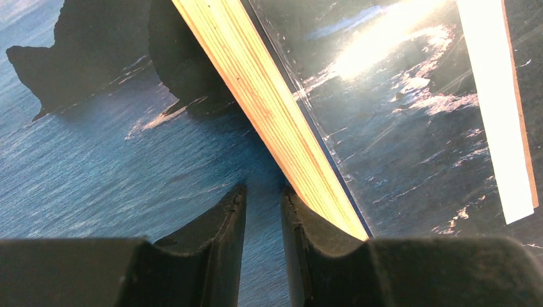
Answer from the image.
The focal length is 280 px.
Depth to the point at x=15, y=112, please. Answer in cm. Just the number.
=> 12.2
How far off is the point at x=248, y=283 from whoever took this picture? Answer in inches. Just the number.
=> 7.1
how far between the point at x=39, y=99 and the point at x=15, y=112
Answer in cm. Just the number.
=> 1.3
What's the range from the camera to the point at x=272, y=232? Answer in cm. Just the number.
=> 16.3
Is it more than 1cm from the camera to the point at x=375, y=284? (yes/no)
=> yes
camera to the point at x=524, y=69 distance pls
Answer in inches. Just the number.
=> 5.4
